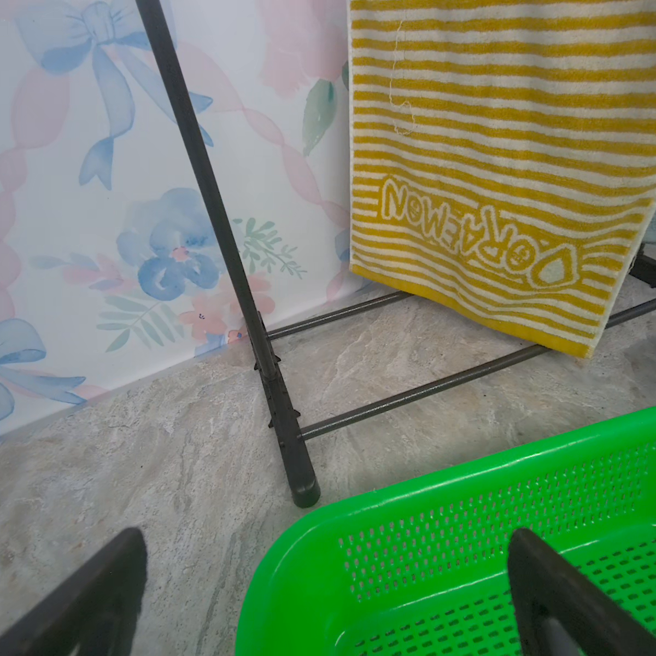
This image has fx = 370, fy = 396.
Query: Across and up/down, how far is the yellow-and-white striped towel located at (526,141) from where the TCP is pointing (mm)?
Result: 183 mm to the right; 83 mm up
Query: Sideways move to line up with the green perforated basket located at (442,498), please. (in mm)
Result: 73 mm to the right
Query: Would the gripper still be short of the green perforated basket after advancing 60 mm in the direction it points?
Result: yes
